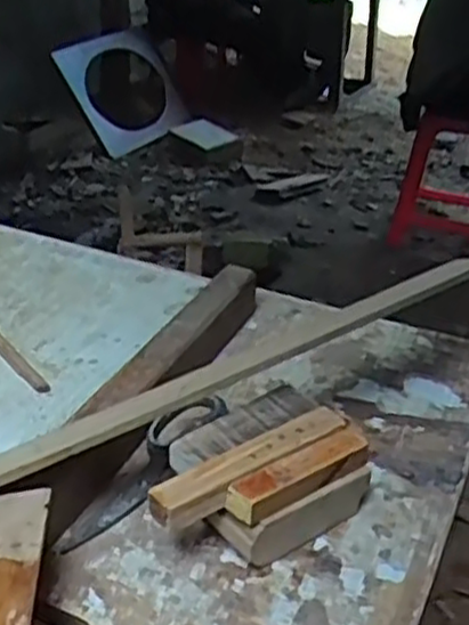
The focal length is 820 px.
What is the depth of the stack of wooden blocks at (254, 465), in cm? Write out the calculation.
Endpoints: (165, 526), (350, 418)
True size ≈ 14.4 cm
Size in pixels = sqrt((350 - 165)^2 + (526 - 418)^2) = 214 px
Distance from the camera = focal length * true size / size in pixels = 820 * 14.4 / 214 = 55.2 cm
